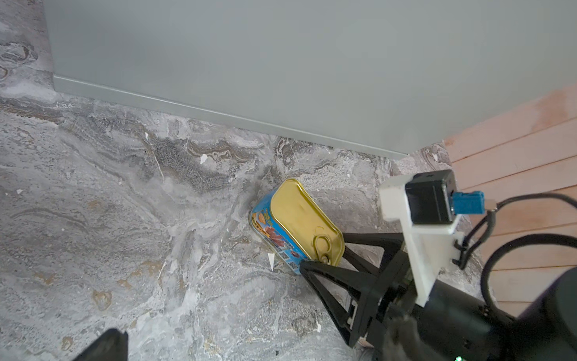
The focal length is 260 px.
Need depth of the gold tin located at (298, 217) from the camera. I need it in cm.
Maybe 28 cm.
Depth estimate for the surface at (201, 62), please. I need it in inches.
It's 9 in away.
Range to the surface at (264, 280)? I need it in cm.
The depth is 29 cm.
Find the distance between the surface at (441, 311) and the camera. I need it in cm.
Depth: 22 cm.
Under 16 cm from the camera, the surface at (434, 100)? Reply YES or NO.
NO
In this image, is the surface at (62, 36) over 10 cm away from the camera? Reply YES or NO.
YES
